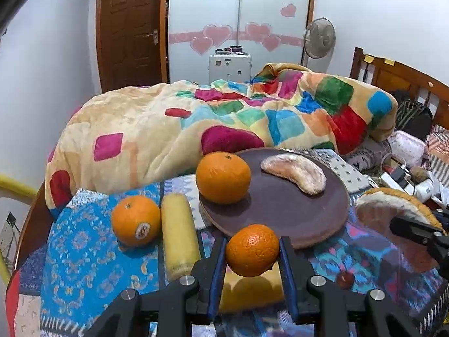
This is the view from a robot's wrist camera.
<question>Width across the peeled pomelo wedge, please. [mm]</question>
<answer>42 mm</answer>
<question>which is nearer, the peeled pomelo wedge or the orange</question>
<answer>the orange</answer>
